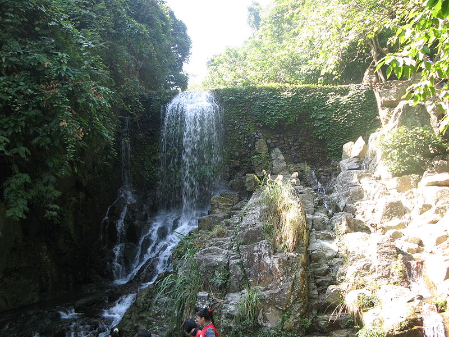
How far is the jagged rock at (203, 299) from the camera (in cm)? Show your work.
Endpoints: (203, 291), (203, 307)
Real size ≈ 24.3 cm
Apparent size = 307 - 291 = 16 px
Focal length ≈ 290 px
Depth = focal length * real size / apparent size = 290 * 24.3 / 16 = 440.4 cm
